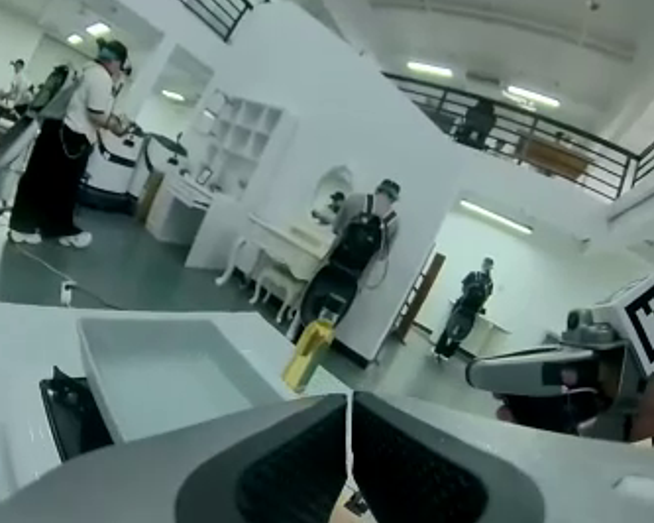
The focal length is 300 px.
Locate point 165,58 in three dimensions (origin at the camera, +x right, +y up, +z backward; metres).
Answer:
(-2.236, 2.698, -3.283)

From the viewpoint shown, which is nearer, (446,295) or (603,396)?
(603,396)

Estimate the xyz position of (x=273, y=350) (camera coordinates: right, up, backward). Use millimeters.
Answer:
(-126, -210, -688)

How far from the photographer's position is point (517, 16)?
148.65 inches

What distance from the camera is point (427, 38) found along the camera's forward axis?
216.04 inches

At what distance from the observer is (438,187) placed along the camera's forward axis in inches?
94.59

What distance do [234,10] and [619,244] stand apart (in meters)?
6.512

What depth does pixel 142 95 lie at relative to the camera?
10.951ft

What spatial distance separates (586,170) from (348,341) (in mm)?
3917

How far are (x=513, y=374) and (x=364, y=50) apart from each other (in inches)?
314.24

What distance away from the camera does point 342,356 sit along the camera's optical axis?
105.50 inches

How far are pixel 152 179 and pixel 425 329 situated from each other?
4417 mm

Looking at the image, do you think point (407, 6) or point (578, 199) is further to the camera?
point (407, 6)

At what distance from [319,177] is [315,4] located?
4704mm

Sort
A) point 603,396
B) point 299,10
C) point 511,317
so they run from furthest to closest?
1. point 511,317
2. point 299,10
3. point 603,396

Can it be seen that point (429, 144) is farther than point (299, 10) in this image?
No

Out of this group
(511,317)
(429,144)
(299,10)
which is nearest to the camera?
(429,144)

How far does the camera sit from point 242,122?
3.178 m

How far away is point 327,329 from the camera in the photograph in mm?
542

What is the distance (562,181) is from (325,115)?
312.0 cm

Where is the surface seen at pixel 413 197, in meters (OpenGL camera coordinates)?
(0.755, 0.559, -2.489)

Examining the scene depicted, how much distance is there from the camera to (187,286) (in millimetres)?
2480

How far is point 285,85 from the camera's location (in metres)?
3.190
